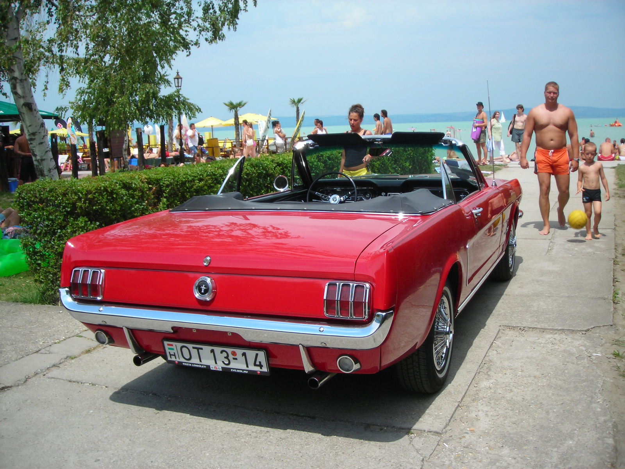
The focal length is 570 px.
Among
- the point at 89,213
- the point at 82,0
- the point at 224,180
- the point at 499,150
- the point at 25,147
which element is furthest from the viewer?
the point at 499,150

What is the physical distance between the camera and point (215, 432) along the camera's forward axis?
9.64ft

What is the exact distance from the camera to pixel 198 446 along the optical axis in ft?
9.15

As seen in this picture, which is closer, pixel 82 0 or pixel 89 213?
pixel 89 213

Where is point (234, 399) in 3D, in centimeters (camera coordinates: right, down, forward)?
(-46, 97, 333)

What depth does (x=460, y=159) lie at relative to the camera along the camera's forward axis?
15.0ft

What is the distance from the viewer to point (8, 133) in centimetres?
1759

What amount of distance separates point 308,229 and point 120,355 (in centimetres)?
198

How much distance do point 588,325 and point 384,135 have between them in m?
2.15

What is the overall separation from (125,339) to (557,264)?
490cm

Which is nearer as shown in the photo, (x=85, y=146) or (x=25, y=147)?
(x=25, y=147)

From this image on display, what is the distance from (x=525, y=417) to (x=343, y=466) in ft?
3.45

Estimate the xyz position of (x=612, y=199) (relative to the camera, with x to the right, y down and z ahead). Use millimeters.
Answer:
(5639, -664, 10641)

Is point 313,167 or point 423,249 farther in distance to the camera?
point 313,167

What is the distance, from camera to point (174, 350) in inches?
114

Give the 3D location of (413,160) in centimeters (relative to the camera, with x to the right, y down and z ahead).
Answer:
(84, -61, 470)

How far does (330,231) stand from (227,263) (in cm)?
59

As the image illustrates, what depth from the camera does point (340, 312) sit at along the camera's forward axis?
2.49 meters

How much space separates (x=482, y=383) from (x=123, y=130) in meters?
18.0

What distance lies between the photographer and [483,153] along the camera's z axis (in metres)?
17.3

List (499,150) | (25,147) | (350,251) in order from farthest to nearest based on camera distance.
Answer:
(499,150) → (25,147) → (350,251)

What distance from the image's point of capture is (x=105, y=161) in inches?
934

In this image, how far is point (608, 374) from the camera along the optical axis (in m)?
3.44
